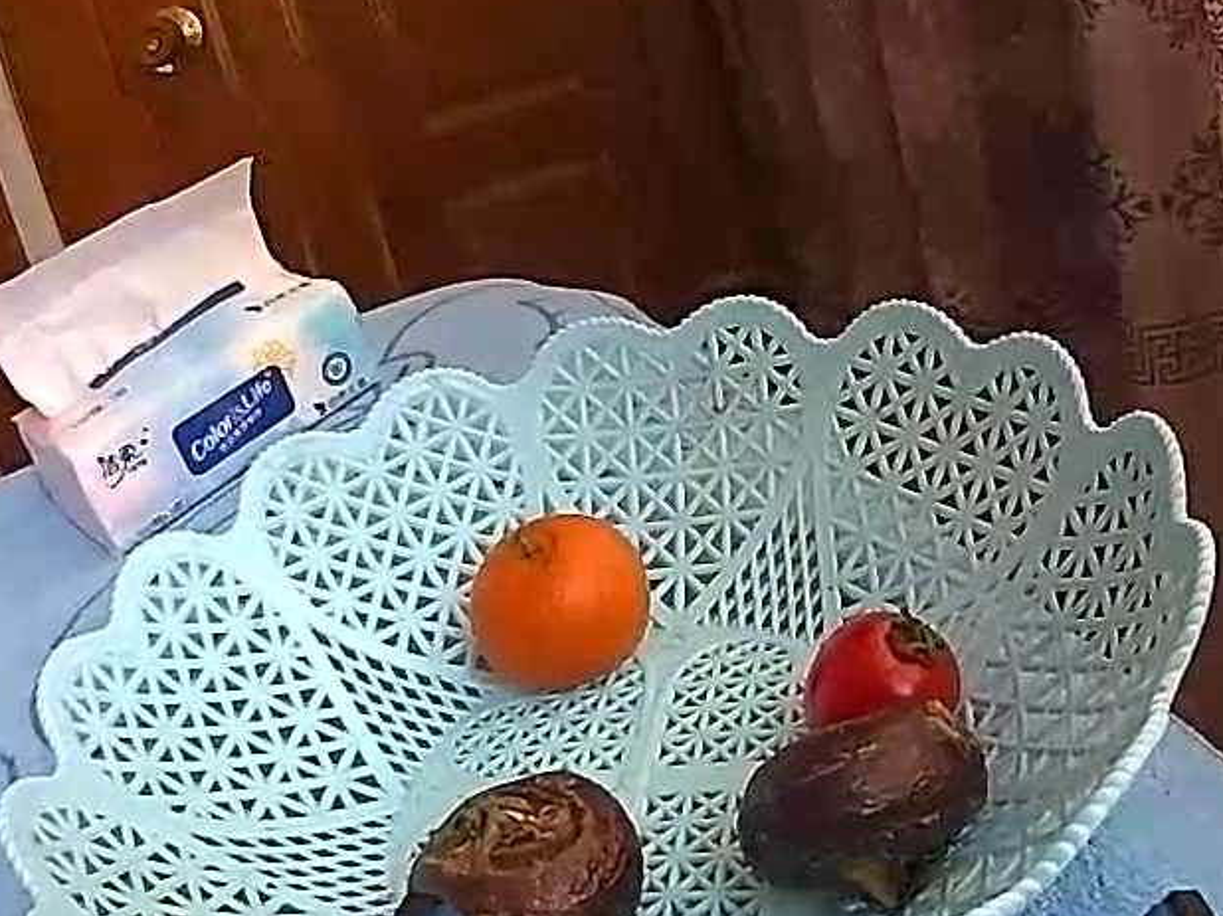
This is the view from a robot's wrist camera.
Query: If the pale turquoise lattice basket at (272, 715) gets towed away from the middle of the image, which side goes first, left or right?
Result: Left
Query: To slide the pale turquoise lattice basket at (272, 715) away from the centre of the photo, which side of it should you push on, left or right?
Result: Right
